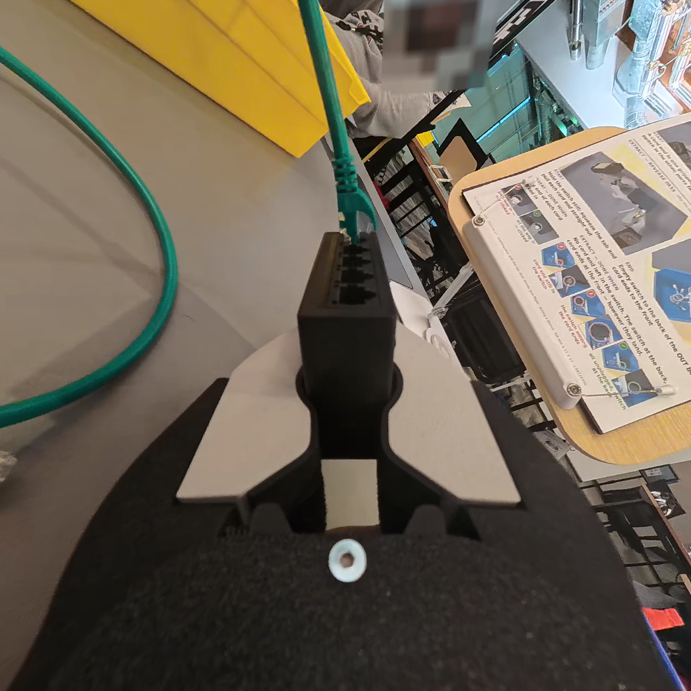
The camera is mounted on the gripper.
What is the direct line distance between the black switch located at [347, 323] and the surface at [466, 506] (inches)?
About 1.8 in.

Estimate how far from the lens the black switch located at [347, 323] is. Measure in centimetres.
About 7.3 cm.

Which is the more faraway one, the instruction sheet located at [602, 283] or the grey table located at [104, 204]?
The instruction sheet.

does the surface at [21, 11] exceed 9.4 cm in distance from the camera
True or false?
True.

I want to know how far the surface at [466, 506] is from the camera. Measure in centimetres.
About 6.1 cm.

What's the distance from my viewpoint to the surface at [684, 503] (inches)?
About 150.0 in.

